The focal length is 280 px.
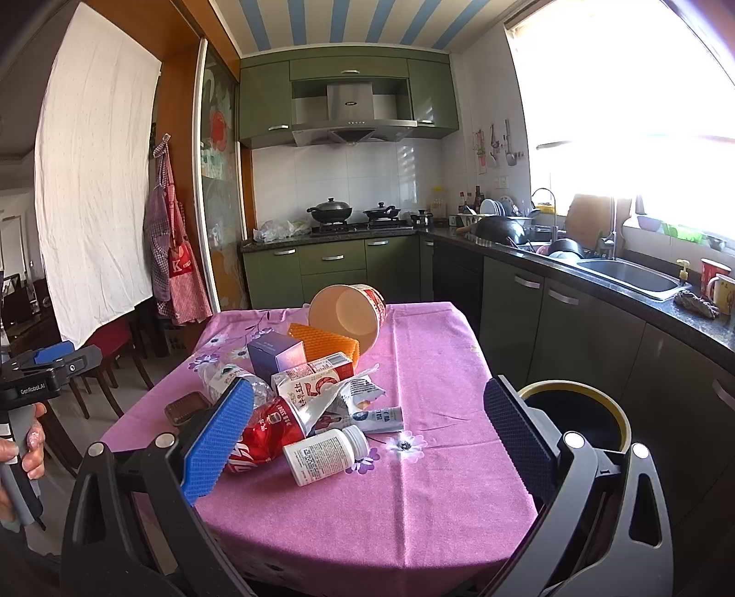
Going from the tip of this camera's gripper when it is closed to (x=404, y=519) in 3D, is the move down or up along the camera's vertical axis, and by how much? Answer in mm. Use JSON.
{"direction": "down", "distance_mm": 158}

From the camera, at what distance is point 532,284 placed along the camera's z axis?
84.7 centimetres

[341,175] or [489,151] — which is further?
[341,175]

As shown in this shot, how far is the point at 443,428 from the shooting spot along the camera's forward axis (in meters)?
0.306

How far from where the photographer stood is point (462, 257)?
1377 millimetres

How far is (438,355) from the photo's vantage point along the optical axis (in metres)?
0.474

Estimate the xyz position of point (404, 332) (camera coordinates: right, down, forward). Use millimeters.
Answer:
(81, 61, 572)

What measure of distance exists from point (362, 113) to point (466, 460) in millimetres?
2312

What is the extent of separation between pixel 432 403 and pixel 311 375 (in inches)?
6.49

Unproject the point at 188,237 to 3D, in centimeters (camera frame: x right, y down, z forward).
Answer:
(-92.3, -34.2, 124.1)

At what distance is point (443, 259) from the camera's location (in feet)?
5.292

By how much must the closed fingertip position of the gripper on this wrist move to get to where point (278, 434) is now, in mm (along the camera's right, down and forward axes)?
(-89, 97, 125)

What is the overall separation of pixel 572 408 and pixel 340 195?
2.296 m

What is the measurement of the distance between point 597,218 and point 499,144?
1024 millimetres

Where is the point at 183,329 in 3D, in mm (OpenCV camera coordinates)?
(-1054, 156, 1392)

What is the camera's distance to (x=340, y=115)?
6.051 feet

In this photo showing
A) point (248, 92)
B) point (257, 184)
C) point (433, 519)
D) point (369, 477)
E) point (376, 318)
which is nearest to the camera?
point (433, 519)

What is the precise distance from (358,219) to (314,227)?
37.8 centimetres

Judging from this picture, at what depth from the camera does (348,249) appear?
195.4cm

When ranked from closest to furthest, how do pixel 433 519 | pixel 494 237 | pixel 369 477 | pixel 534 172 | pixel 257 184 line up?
1. pixel 433 519
2. pixel 369 477
3. pixel 494 237
4. pixel 534 172
5. pixel 257 184

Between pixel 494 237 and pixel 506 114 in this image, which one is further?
pixel 506 114

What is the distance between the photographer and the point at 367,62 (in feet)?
5.442

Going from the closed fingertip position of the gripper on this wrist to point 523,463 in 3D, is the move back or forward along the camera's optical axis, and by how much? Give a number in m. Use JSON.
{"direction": "back", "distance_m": 0.059}

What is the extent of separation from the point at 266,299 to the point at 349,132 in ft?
4.686

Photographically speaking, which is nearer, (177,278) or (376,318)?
(376,318)

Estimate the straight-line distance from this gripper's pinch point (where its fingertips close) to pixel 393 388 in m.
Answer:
0.283

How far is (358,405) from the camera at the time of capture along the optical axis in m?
0.340
